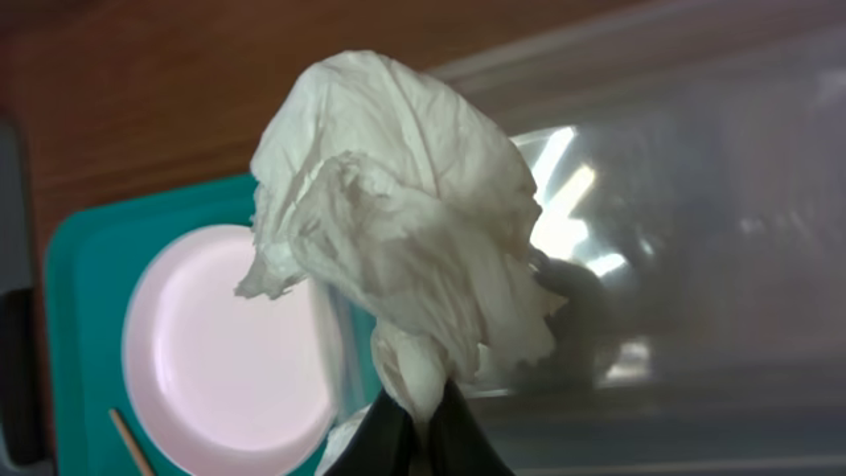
Operator: What's the left-right separation from the fingertips to the white tissue near column 398, row 210? Answer in cm.
Robot: The left/right displacement of the white tissue near column 398, row 210 relative to the tool tip is 0.5 cm to the left.
Operator: What's the left-right separation from the fingertips to the white plate near column 225, row 369? Answer in cm.
Robot: The left/right displacement of the white plate near column 225, row 369 relative to the tool tip is 15.0 cm to the left.
Operator: From the fingertips, how far forward (along the gripper axis) is the white plate near column 225, row 369? Answer in cm.
Robot: Along where the gripper points, the separation between its tips and the white plate near column 225, row 369 is 18.2 cm.
Operator: From the tips of the fingers, how far forward along the approach axis is the white tissue near column 398, row 210? Answer in cm.
Robot: Counting only the direction the gripper points, the white tissue near column 398, row 210 is ahead of the jaw tips by 3.0 cm.
